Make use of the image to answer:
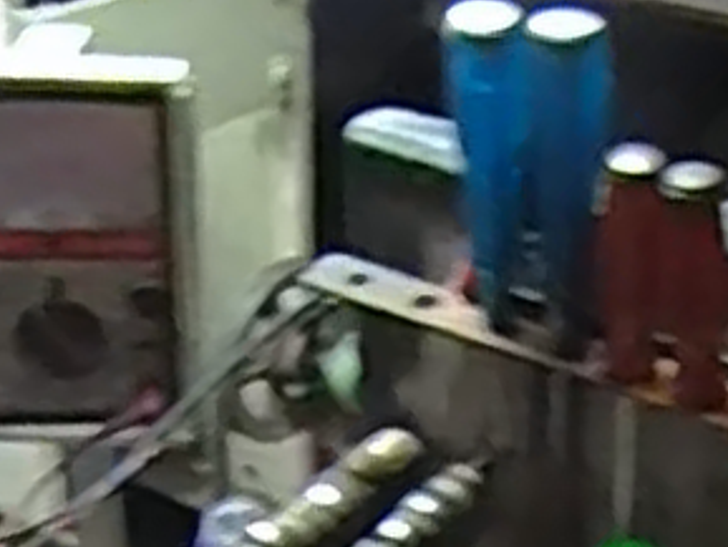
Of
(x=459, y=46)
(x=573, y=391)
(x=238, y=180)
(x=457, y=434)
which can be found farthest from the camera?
(x=238, y=180)

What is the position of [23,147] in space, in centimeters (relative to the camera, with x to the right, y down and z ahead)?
(-14.3, -5.4, 72.6)

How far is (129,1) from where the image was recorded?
122.1 centimetres

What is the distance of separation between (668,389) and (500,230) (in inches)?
3.37

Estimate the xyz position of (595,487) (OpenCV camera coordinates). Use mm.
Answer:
(93, 86, 654)

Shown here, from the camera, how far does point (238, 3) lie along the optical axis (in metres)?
1.29

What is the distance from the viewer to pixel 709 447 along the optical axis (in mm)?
626

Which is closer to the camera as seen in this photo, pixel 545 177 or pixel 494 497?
pixel 545 177

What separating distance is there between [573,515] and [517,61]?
212mm

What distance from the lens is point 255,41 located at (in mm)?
1319

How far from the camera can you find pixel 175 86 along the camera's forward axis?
2.296 feet

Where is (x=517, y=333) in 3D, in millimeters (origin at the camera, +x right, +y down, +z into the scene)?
(59, 23, 633)

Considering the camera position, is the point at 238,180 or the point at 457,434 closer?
the point at 457,434

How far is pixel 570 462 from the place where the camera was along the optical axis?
0.65 metres

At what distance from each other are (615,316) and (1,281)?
0.989 ft

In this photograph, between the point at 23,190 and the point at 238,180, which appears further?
the point at 238,180

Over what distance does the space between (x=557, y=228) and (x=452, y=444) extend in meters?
0.14

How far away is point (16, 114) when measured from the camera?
0.72 metres

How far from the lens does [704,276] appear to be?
564 millimetres

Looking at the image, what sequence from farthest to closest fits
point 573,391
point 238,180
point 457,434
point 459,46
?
point 238,180, point 457,434, point 573,391, point 459,46

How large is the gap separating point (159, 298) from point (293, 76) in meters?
0.62

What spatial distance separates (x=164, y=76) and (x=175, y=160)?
0.04 meters

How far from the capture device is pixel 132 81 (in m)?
0.70
